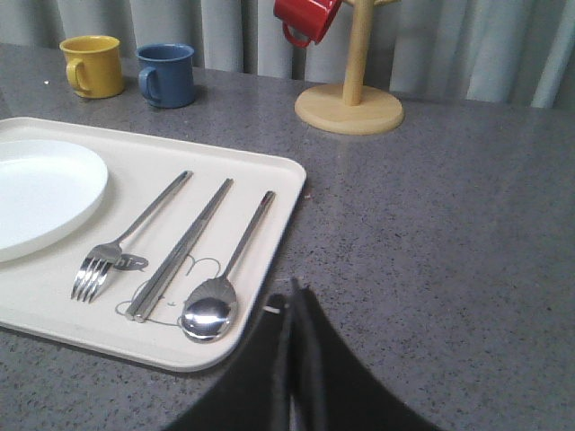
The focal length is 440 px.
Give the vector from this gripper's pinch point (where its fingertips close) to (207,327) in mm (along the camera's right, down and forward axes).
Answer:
(-56, 51, 184)

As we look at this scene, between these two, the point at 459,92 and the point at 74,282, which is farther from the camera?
the point at 459,92

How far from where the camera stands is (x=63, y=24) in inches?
30.54

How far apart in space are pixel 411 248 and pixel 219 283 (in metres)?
0.170

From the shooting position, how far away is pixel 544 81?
2.065 feet

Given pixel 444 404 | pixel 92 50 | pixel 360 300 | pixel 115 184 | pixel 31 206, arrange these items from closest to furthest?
pixel 444 404
pixel 360 300
pixel 31 206
pixel 115 184
pixel 92 50

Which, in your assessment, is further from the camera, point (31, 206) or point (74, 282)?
point (31, 206)

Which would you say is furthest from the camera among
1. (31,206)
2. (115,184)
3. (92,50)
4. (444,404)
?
(92,50)

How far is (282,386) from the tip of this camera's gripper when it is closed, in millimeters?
44

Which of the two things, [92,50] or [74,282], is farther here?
[92,50]

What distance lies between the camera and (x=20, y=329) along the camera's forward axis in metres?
0.297

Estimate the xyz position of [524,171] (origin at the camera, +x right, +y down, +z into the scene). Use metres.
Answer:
(0.266, -0.037, 0.496)

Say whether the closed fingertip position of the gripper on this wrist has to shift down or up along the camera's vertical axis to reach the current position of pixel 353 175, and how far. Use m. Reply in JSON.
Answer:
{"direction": "up", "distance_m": 0.064}

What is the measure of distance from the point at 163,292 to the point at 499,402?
0.236 meters

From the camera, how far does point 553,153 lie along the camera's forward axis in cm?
53.4

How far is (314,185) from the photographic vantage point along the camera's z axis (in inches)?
18.12

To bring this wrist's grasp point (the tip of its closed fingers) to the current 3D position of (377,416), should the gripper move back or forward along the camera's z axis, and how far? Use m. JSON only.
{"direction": "back", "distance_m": 0.053}

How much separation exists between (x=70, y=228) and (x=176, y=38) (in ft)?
1.584

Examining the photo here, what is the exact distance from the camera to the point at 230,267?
340mm

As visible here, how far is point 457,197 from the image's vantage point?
1.471 feet

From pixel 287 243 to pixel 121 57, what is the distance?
57.6 centimetres

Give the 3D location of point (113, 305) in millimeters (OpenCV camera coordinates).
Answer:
(-123, 72, 321)

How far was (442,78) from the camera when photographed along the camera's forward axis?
2.182 ft

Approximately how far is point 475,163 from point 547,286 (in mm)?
191

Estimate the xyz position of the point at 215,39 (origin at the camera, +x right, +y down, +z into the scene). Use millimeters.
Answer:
(-112, -265, 714)

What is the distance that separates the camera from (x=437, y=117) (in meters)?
0.610
